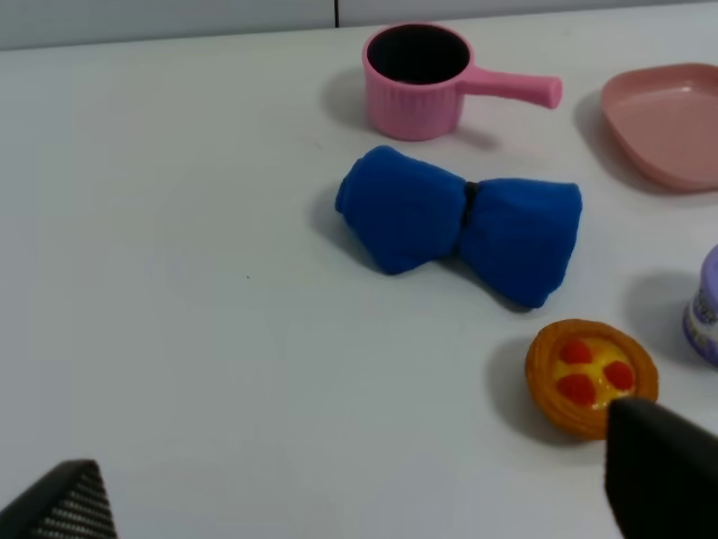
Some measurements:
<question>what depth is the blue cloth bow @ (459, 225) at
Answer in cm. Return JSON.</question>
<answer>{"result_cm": 45.6}</answer>
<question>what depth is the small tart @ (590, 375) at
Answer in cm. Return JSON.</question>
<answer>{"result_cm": 38.8}</answer>
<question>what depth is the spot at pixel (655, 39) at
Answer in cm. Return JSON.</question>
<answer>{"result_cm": 67.4}</answer>
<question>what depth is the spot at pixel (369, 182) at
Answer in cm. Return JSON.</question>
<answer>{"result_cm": 46.0}</answer>
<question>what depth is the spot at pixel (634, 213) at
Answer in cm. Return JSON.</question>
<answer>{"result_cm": 52.2}</answer>
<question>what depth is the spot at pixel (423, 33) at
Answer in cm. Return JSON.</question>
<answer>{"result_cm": 58.5}</answer>
